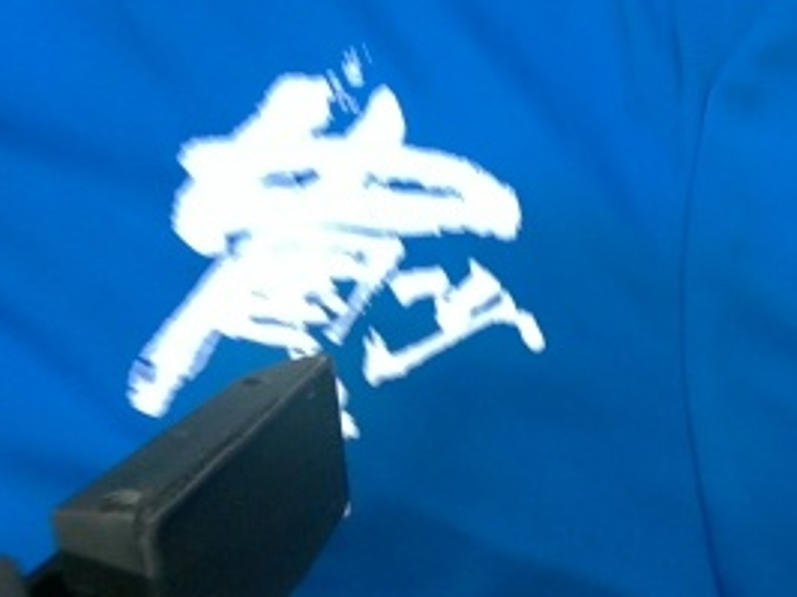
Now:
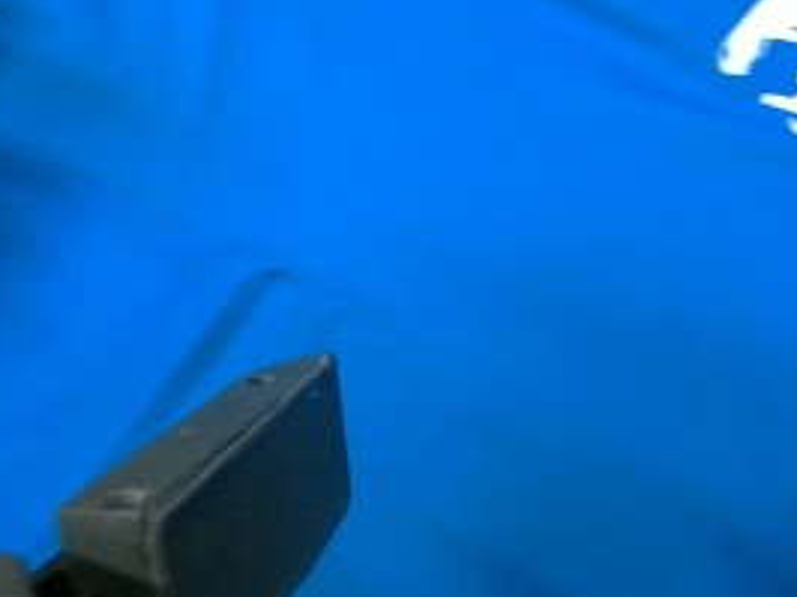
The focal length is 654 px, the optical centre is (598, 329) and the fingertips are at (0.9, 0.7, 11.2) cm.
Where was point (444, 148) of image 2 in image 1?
out of view
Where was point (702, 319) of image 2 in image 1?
out of view
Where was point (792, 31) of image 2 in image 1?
[252, 323]
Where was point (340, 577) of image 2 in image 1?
out of view
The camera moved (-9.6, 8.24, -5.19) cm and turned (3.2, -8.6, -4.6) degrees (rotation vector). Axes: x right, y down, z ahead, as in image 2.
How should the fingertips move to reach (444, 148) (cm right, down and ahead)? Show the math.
Same point in image 1: out of view, so can't triangulate
Depth by eye ≈ 16.8 cm
Right of the camera = (x − centre x) × depth / focal length = (444 − 598) × 16.8 / 654 = -4.0 cm
Down from the camera = (y − centre y) × depth / focal length = (148 − 329) × 16.8 / 654 = -4.6 cm
From the fingertips = (right, down, depth) − fingertips = (-4.0, -4.6, 16.8) − (0.9, 0.7, 11.2) = (-4.9, -5.3, 5.6) cm
Would closing now pinch that exact spot? no
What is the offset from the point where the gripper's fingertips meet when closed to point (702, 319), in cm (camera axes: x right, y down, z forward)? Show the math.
Same point in image 1: out of view, so can't triangulate
Depth by eye ≈ 13.9 cm
Right of the camera = (x − centre x) × depth / focal length = (702 − 598) × 13.9 / 654 = 2.2 cm
Down from the camera = (y − centre y) × depth / focal length = (319 − 329) × 13.9 / 654 = -0.2 cm
From the fingertips = (right, down, depth) − fingertips = (2.2, -0.2, 13.9) − (0.9, 0.7, 11.2) = (1.3, -0.9, 2.7) cm
Would closing now pinch that exact spot? no
